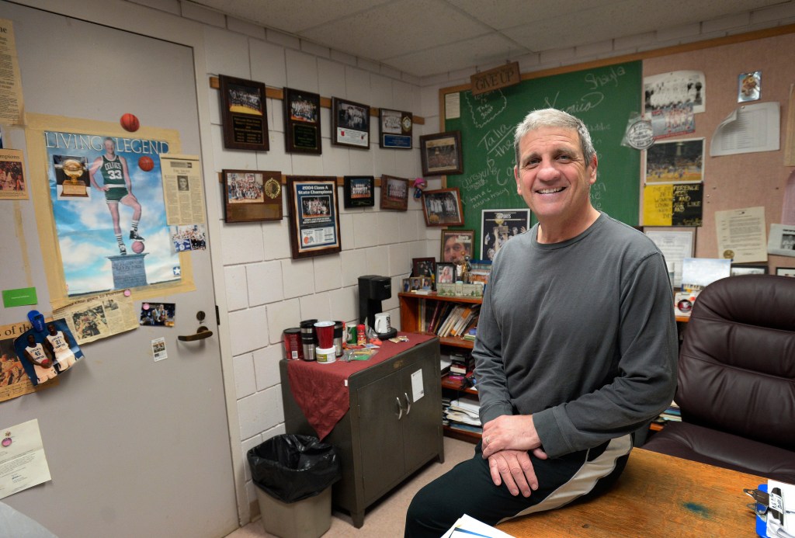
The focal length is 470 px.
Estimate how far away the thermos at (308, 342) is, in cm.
256.2
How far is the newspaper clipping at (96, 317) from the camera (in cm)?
190.8
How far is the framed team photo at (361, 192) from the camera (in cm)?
308.6
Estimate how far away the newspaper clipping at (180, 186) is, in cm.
218.4
